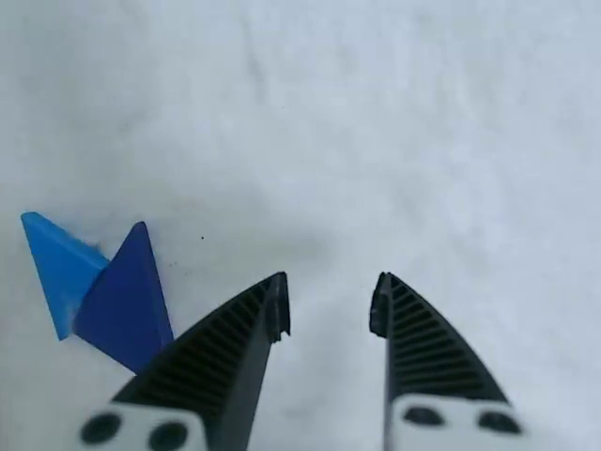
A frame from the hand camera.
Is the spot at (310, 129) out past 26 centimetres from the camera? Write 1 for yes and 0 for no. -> 0
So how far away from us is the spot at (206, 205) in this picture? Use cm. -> Around 14.8 centimetres.
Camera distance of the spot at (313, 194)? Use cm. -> 14.5 centimetres or so.
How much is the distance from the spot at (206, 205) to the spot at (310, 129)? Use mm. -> I'd say 45 millimetres.
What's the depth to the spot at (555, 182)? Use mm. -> Approximately 139 millimetres.
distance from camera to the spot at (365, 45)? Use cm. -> I'd estimate 13.6 centimetres.
